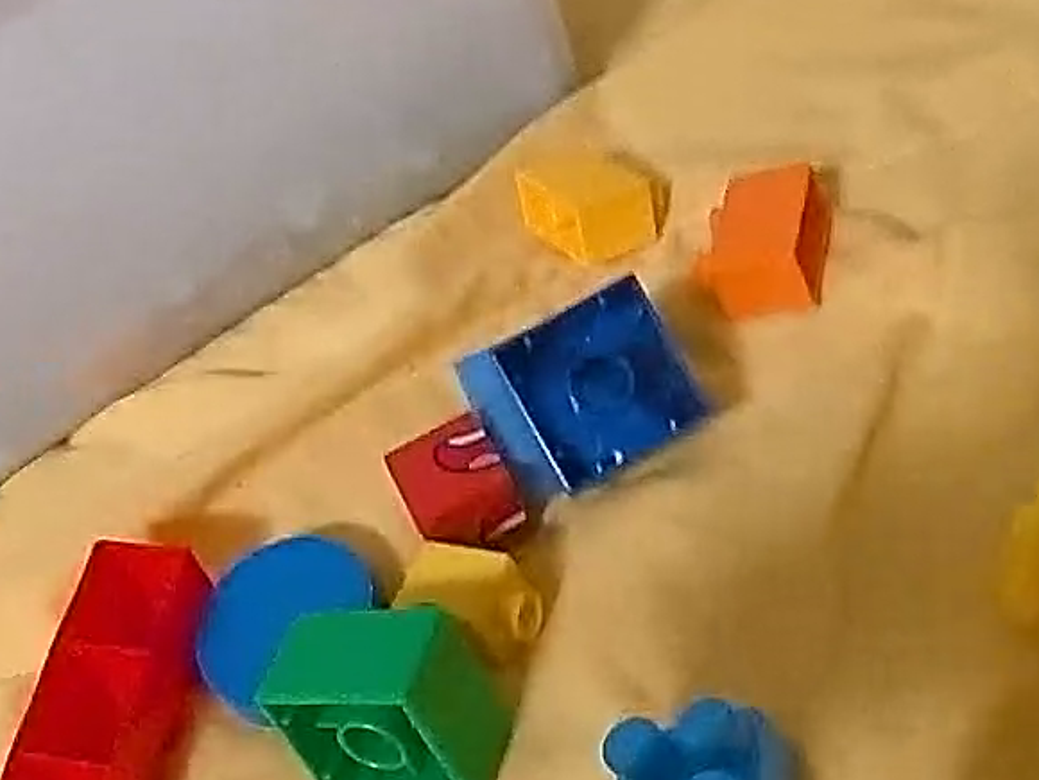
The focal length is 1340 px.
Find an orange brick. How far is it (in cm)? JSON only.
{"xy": [767, 239], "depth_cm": 25.3}
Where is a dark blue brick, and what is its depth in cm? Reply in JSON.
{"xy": [583, 382], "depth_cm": 24.1}
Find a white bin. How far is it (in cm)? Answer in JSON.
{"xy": [68, 56], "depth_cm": 25.3}
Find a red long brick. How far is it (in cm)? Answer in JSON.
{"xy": [95, 728], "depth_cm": 22.6}
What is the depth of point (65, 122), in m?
0.263
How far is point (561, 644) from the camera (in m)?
0.224
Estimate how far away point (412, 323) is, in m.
0.280
